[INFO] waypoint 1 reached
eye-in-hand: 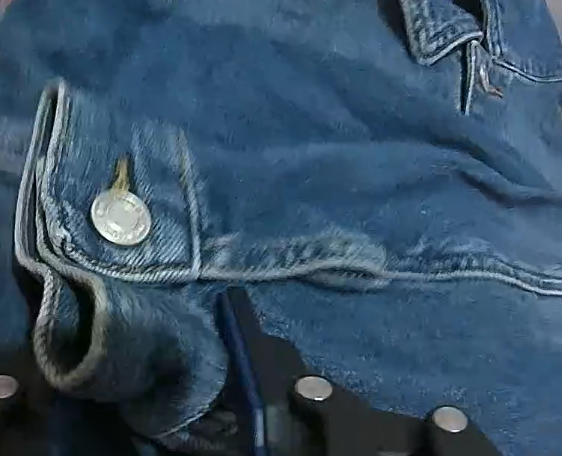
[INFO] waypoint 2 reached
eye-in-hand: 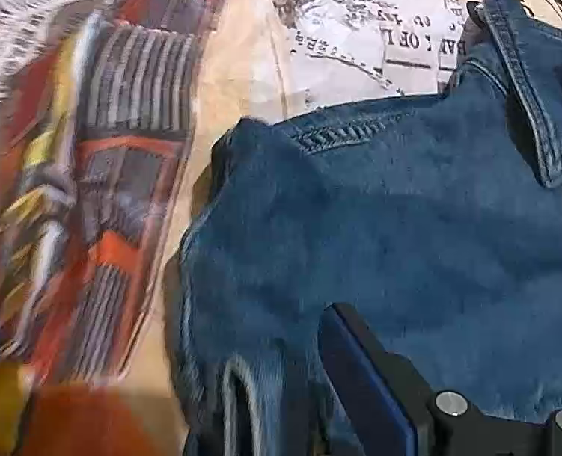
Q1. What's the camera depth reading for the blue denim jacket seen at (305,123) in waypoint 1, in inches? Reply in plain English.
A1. About 6.8 inches.

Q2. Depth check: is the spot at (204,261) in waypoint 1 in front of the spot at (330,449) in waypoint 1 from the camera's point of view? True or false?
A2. false

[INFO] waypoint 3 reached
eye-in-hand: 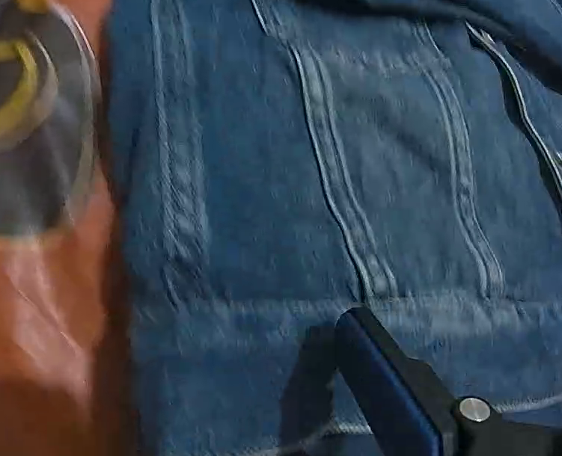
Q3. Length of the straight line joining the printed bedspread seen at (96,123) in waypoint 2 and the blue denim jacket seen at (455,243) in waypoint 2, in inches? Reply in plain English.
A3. roughly 6.6 inches

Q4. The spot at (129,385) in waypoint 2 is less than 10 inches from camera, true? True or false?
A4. true

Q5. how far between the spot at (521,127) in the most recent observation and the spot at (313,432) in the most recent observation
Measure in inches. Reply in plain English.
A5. 7.7 inches or so.

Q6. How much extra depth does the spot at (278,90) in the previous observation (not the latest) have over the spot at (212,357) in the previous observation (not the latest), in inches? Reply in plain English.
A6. By about 3.0 inches.

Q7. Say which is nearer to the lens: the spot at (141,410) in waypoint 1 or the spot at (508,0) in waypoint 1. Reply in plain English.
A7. The nearer one is the spot at (141,410) in waypoint 1.

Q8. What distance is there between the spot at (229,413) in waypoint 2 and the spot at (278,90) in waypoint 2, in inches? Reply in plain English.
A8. About 6.2 inches apart.

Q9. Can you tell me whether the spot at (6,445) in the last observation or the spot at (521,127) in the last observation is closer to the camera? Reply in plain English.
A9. Should be the spot at (6,445) in the last observation.

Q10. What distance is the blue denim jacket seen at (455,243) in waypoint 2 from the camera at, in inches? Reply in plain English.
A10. It's roughly 7.7 inches from the lens.

